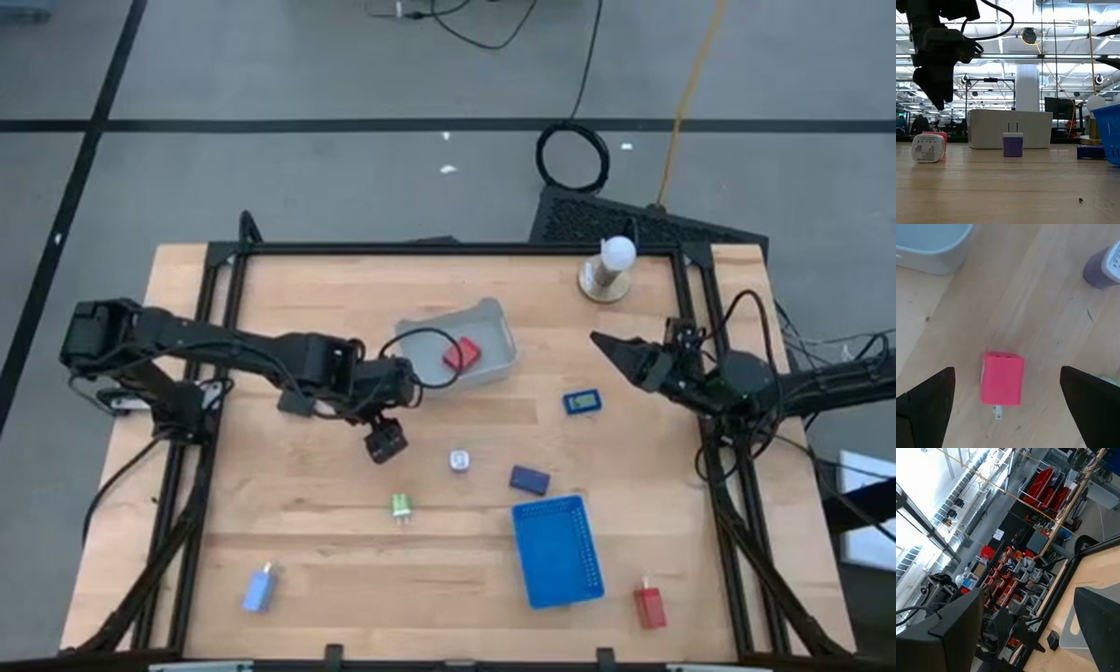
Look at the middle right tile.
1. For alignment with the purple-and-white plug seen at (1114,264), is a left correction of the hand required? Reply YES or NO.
NO
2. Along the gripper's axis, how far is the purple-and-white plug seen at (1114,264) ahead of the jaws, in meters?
approx. 0.07m
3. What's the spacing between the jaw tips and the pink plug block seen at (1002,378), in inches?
approx. 2in
